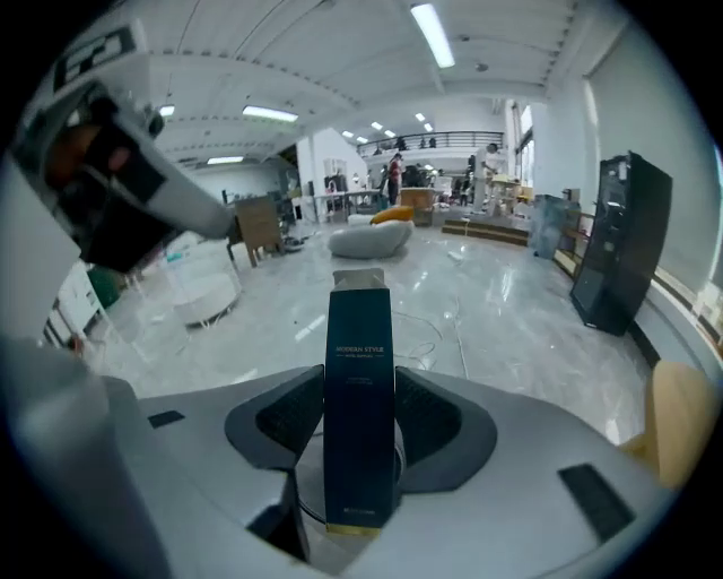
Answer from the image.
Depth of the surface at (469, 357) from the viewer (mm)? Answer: about 589 millimetres
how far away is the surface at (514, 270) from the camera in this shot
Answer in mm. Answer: about 1256 millimetres
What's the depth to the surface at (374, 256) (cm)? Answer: about 159 centimetres
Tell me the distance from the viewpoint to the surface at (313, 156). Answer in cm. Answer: about 418 centimetres
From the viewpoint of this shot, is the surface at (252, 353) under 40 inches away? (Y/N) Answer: Y
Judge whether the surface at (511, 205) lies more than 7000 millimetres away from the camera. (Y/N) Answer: N
